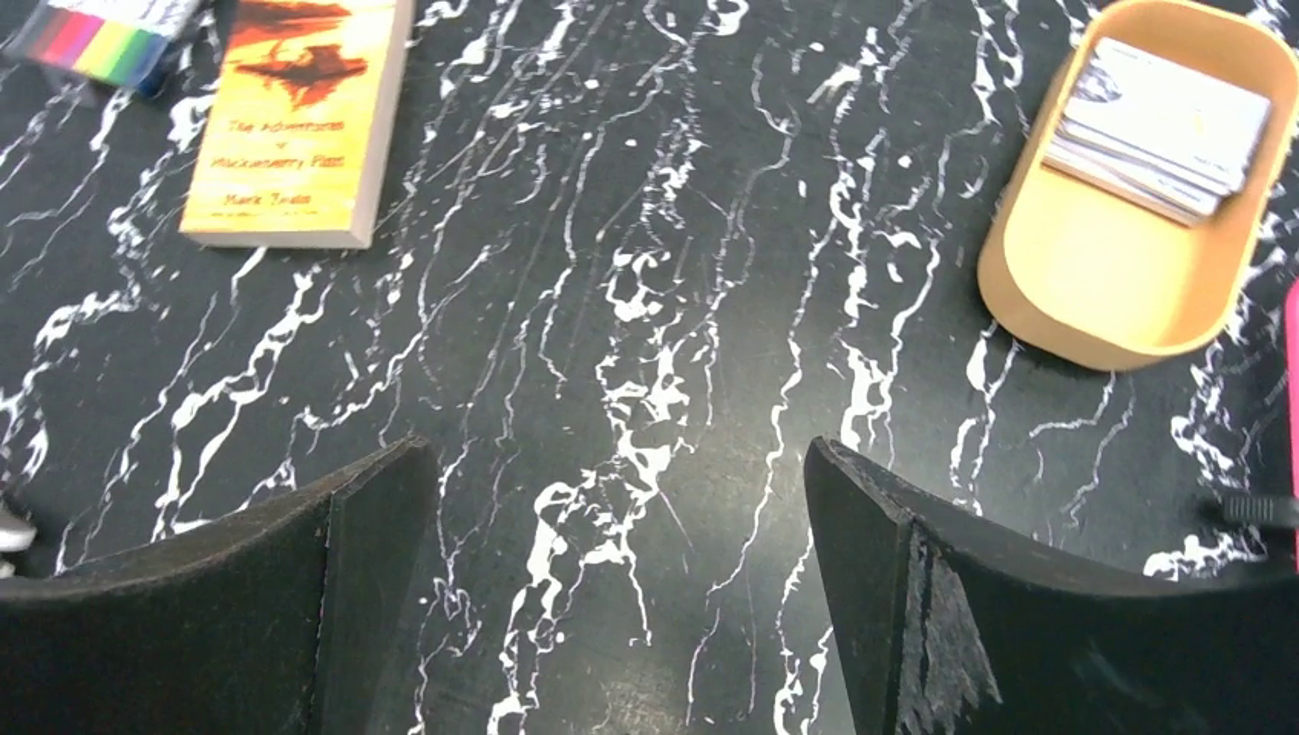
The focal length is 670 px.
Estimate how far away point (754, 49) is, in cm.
39.7
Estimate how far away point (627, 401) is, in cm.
34.8
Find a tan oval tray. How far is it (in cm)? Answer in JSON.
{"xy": [1106, 282], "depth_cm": 33.8}
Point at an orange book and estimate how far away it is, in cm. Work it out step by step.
Location: (290, 164)
Edge pixels: (214, 104), (390, 137)
Apparent span = sqrt((390 - 214)**2 + (137 - 104)**2) = 179 px
Physical span ~ 11.0 cm
Depth = focal length * physical span / apparent span = 670 * 11.0 / 179 = 41.2 cm
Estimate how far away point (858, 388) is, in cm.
34.0
